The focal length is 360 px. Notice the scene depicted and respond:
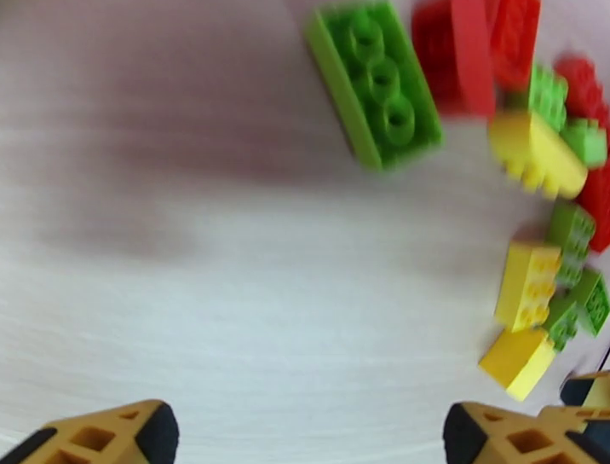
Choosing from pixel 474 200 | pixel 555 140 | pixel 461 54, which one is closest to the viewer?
pixel 461 54

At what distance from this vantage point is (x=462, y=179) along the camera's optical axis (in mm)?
162

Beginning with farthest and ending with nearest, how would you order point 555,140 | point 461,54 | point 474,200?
point 474,200, point 555,140, point 461,54

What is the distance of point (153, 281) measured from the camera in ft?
0.446

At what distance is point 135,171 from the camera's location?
0.125 metres

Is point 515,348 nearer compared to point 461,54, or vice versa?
point 461,54

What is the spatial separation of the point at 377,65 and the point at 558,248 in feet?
0.501

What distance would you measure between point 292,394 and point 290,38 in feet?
0.532

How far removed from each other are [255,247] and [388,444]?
0.519 ft

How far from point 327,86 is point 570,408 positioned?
0.598 ft

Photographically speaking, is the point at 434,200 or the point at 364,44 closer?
the point at 364,44

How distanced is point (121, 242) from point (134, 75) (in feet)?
0.217

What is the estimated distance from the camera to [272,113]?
13.4 centimetres

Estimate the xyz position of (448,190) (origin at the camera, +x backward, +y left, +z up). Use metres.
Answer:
(-0.162, -0.069, 0.020)

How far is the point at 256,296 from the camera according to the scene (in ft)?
0.489

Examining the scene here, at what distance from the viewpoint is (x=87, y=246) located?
4.93 inches

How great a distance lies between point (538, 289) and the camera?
0.557ft

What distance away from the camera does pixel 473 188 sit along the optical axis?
16.5 cm

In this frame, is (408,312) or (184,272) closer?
(184,272)

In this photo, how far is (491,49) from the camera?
12.8 centimetres

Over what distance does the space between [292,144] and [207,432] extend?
0.146m

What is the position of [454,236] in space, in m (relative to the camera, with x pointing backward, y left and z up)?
(-0.169, -0.075, -0.002)

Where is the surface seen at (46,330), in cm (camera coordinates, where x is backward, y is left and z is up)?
(-12.6, 12.0, -4.4)
